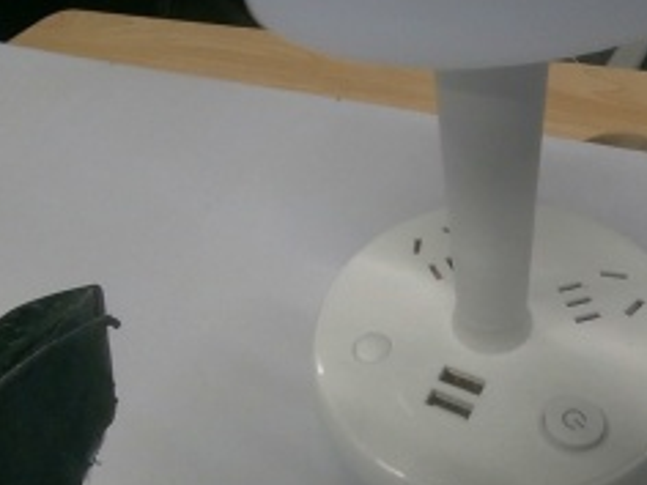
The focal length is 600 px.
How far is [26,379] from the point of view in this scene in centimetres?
6.6

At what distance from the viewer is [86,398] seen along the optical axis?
0.254 ft

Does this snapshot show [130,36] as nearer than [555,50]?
No

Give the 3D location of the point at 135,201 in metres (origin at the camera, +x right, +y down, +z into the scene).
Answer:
(-0.098, -0.021, 0.318)

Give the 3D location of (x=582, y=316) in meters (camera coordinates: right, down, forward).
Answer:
(0.079, 0.023, 0.178)

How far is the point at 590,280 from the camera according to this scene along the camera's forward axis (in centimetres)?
18.7

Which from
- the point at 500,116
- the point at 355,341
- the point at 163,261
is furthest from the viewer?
the point at 163,261

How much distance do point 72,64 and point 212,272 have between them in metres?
0.28

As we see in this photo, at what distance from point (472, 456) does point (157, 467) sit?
11.2 centimetres

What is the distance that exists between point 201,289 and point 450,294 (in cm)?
11.7

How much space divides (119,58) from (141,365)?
332 millimetres

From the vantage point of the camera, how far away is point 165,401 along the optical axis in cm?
22.4

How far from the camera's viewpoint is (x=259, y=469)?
197 millimetres

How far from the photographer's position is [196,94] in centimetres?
38.6

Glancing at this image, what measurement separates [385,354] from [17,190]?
0.27 meters

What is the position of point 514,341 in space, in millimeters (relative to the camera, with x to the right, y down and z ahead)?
(56, 29, 173)

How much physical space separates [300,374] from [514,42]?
16.5cm

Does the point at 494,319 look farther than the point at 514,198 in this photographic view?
Yes

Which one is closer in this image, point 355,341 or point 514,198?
point 514,198

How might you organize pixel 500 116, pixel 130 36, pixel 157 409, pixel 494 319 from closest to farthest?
pixel 500 116, pixel 494 319, pixel 157 409, pixel 130 36

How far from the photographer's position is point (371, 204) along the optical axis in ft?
0.92

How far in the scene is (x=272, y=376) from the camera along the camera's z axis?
22.2 centimetres

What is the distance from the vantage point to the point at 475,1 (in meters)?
0.08
